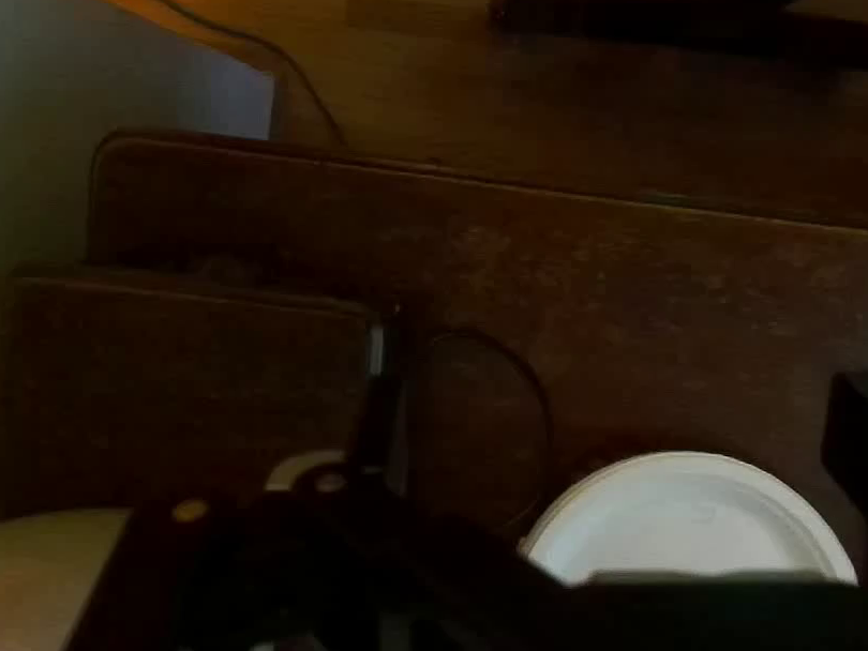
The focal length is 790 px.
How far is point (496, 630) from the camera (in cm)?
8.0
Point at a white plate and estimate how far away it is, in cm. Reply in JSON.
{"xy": [694, 517], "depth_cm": 56.6}
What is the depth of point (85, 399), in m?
0.494
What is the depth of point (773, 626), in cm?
8.8
